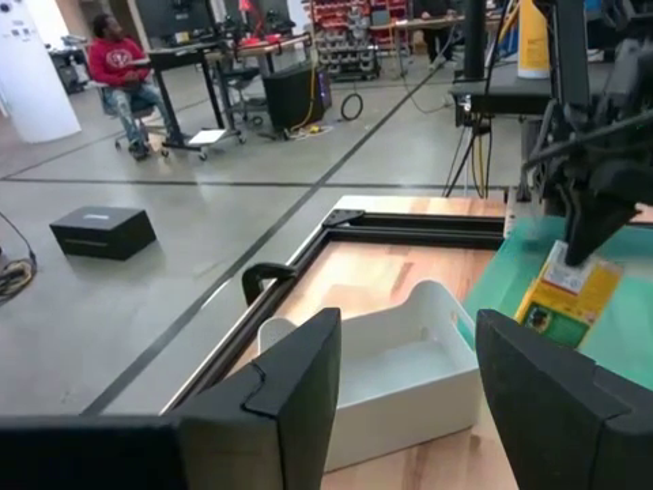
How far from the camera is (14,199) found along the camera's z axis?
12.232 feet

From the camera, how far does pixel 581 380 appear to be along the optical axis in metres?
0.07

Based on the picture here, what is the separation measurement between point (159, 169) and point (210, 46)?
1124mm

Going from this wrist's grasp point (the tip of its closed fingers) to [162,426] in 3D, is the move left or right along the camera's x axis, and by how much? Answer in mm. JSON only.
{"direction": "left", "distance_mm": 34}

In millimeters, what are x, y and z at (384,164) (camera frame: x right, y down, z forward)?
(430, -595, 3219)

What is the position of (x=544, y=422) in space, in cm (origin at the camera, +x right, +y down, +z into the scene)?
(3.6, 3.0, 6.9)

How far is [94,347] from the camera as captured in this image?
191.3 centimetres

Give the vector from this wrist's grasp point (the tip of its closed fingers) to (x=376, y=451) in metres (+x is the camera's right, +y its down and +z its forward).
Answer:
(0.022, 0.155, 0.262)

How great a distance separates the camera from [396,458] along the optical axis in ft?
1.22

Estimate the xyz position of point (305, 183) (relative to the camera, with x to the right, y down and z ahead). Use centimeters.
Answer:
(-14.0, -43.4, 312.5)

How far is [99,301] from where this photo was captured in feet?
7.30

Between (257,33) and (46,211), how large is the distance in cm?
247.0

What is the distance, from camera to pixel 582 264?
15.13 inches

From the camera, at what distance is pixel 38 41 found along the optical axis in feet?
14.76

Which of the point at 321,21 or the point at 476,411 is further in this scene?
the point at 321,21

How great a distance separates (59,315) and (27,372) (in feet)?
1.22

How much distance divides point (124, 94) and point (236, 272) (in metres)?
2.42

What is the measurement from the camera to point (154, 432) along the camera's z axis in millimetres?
37

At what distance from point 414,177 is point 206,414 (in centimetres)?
298.0

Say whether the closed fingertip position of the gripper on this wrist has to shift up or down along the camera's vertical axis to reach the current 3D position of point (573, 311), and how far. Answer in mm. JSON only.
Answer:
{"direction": "down", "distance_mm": 42}

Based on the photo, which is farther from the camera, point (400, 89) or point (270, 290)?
point (400, 89)

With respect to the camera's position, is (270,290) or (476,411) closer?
(476,411)

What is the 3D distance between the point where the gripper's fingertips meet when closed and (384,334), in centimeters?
38.0

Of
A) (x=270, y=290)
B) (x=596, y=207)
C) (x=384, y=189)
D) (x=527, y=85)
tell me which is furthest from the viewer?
(x=384, y=189)

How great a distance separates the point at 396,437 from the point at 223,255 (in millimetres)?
2156

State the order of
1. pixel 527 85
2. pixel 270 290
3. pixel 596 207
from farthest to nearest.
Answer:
pixel 527 85
pixel 270 290
pixel 596 207

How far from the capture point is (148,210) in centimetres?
313.7
